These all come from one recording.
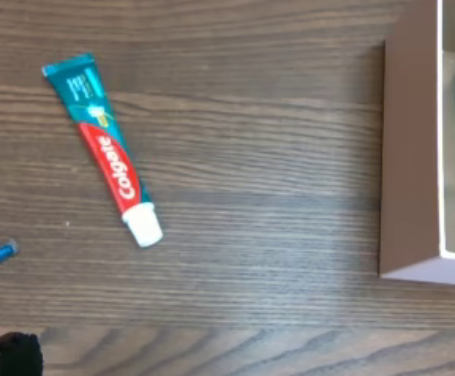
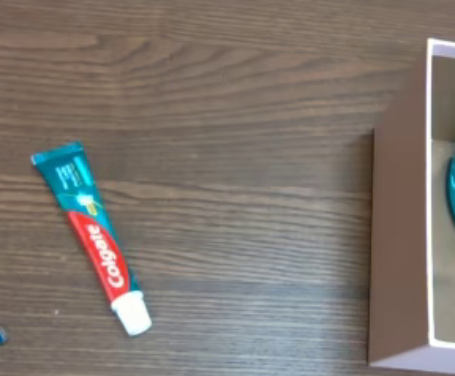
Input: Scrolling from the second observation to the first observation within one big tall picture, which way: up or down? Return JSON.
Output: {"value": "down"}
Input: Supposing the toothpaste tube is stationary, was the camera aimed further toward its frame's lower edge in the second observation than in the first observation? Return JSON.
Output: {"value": "no"}
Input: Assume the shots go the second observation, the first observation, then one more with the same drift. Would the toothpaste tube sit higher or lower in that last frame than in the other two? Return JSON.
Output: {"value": "higher"}
